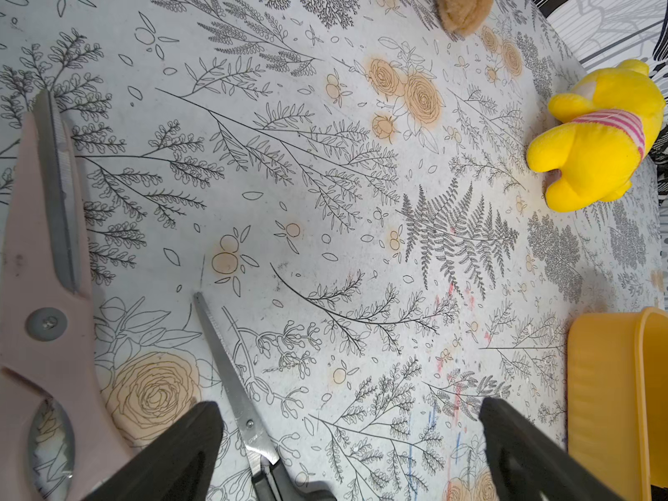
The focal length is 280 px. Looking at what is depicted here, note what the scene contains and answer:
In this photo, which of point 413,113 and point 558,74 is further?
point 558,74

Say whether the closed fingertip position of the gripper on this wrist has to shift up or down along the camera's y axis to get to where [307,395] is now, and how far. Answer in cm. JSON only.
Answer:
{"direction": "down", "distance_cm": 2.9}

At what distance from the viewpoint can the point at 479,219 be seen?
0.846 ft

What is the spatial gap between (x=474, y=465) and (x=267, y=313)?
21.0cm

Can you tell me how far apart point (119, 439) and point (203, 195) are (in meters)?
0.11

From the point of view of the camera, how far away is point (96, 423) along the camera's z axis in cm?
11.7

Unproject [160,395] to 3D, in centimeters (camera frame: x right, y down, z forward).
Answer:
(-8.0, 6.3, 13.4)

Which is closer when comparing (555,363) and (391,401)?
(391,401)

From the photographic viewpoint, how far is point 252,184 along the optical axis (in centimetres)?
16.4

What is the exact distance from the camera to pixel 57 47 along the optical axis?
0.13 meters

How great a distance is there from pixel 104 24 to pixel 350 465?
0.26 m

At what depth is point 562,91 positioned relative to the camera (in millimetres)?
371

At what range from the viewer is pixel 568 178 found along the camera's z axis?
29.5cm

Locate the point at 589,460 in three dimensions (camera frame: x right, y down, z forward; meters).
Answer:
(0.250, 0.192, 0.264)

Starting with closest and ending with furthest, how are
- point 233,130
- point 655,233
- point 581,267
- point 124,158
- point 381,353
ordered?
point 124,158 < point 233,130 < point 381,353 < point 581,267 < point 655,233

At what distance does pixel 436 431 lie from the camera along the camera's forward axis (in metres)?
0.21

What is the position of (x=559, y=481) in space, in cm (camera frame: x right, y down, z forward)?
(4.8, 4.6, 5.8)

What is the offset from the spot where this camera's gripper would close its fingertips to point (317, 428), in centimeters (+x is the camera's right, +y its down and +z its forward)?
(-1.3, 4.8, 7.2)

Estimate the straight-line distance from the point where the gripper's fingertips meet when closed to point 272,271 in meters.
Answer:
0.09

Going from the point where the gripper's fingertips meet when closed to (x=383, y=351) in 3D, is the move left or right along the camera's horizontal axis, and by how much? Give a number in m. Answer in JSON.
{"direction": "right", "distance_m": 0.031}

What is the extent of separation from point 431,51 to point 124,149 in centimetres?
24.8

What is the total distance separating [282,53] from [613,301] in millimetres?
509

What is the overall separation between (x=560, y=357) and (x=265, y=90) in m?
0.38

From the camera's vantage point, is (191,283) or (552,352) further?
(552,352)

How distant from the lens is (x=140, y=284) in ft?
0.44

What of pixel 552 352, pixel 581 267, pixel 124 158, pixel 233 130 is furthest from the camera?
pixel 581 267

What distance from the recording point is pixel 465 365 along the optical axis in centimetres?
23.0
